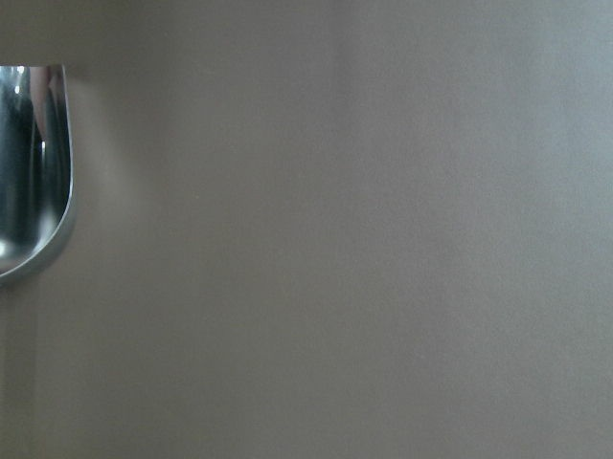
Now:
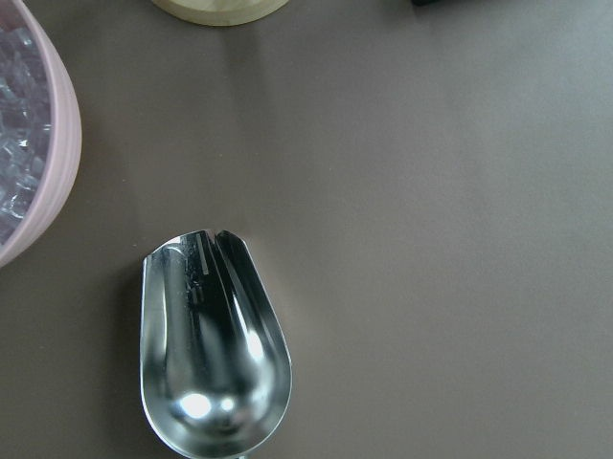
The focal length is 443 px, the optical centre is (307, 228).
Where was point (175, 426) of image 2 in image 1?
out of view
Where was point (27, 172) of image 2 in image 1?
out of view
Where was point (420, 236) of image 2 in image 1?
[277, 119]
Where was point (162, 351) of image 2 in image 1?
out of view
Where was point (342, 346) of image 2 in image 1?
[163, 226]
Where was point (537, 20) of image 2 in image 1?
out of view
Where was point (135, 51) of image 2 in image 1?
out of view
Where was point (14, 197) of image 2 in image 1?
out of view
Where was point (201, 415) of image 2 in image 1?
out of view
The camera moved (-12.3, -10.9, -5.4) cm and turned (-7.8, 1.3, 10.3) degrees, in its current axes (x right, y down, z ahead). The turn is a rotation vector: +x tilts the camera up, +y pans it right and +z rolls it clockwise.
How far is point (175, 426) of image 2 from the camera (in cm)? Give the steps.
In image 1: out of view, so can't triangulate
Depth by eye ≈ 28.5 cm
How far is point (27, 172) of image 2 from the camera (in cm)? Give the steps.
In image 1: out of view, so can't triangulate
Depth by eye ≈ 25.0 cm
